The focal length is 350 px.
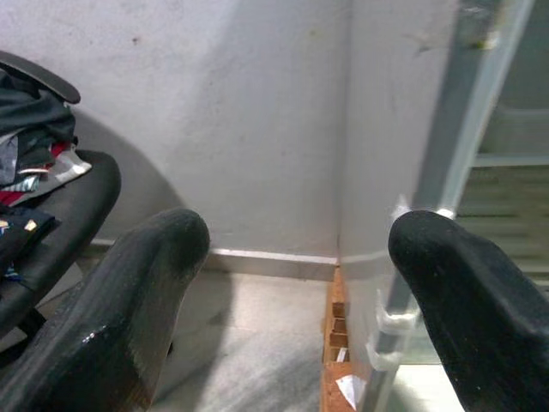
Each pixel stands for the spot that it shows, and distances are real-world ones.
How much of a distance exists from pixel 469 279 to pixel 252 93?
27.03 inches

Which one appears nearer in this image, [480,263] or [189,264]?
[480,263]

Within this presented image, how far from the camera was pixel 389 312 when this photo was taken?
329mm

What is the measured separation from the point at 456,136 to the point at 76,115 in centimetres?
82.7

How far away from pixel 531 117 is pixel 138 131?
0.736 metres

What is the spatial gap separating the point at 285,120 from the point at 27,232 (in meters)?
0.496

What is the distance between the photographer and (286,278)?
102.2cm

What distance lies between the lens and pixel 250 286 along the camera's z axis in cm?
101.0

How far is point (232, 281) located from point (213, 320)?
0.132 metres

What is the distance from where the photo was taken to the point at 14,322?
1.633ft

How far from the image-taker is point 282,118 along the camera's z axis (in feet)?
2.399

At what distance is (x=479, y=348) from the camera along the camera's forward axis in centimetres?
6.5

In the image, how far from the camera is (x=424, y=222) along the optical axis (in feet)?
0.291

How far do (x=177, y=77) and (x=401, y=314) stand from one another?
61.4 centimetres

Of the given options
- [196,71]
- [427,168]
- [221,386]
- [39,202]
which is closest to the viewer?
[427,168]

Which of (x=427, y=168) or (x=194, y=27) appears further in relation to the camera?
(x=194, y=27)

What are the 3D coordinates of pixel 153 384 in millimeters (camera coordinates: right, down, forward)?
(-25, 37, 72)

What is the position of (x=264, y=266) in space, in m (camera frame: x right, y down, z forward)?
(-0.028, 0.172, 1.004)

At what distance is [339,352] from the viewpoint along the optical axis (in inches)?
29.42

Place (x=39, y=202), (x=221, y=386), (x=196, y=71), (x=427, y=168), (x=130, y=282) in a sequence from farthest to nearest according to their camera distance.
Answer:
(x=221, y=386) → (x=196, y=71) → (x=39, y=202) → (x=427, y=168) → (x=130, y=282)

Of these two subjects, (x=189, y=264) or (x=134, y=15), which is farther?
(x=134, y=15)

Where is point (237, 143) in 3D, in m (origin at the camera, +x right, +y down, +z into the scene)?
(-0.083, -0.140, 0.784)

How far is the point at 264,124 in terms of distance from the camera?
74.4 cm
